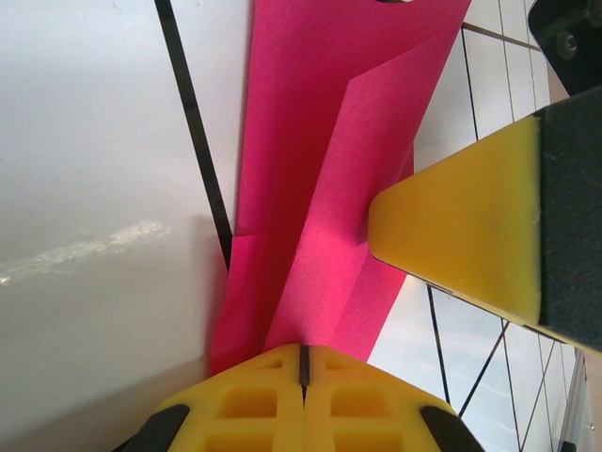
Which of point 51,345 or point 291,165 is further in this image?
point 291,165

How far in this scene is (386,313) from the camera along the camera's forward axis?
0.131 meters

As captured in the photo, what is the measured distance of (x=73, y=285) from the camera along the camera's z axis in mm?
65

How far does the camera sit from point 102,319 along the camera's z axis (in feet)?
0.222

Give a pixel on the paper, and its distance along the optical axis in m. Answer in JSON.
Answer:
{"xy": [320, 160], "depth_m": 0.100}

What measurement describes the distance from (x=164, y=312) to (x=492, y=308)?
63mm

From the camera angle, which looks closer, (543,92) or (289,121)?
(289,121)

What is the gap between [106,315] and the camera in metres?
0.068

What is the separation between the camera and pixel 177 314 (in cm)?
7.9

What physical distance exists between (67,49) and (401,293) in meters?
0.132

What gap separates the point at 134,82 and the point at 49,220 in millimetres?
32

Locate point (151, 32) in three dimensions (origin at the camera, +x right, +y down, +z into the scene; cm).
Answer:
(-3.1, -4.1, 7.7)

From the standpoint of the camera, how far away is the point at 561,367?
0.415m

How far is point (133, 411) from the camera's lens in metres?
0.071

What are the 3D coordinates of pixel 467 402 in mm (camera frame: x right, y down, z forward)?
(92, 95, 200)

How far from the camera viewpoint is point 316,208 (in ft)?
0.313

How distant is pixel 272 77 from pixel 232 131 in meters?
0.019
